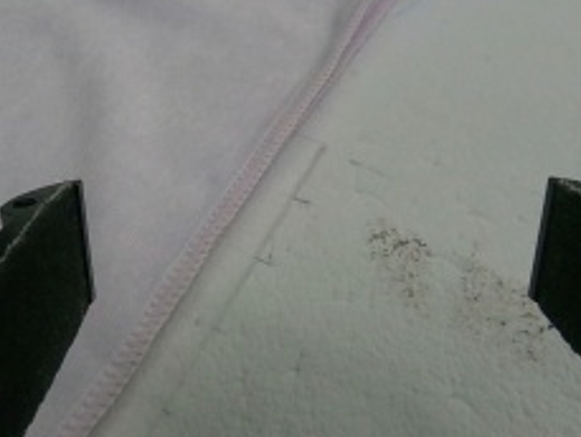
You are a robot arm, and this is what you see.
How much distance separates the camera from the spot at (523, 59)? Answer in a sentence.
Answer: It's about 207 millimeters away.
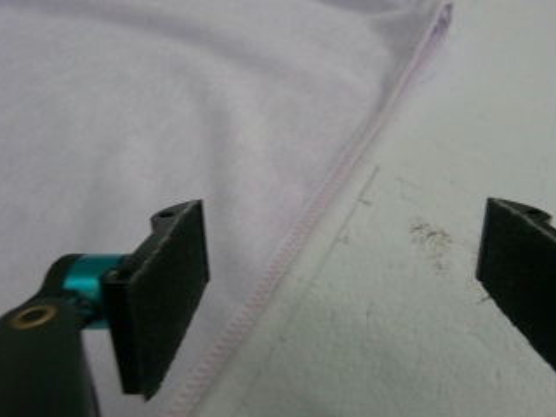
How much distance separates the camera from the spot at (306, 185)? Answer in a sentence.
Answer: It's about 175 millimeters away.
